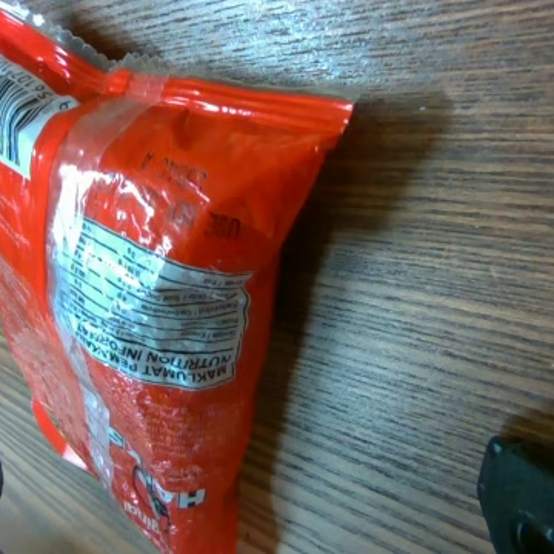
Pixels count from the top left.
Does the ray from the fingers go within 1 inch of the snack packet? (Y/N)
N
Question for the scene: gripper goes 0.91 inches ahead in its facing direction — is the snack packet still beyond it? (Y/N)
N
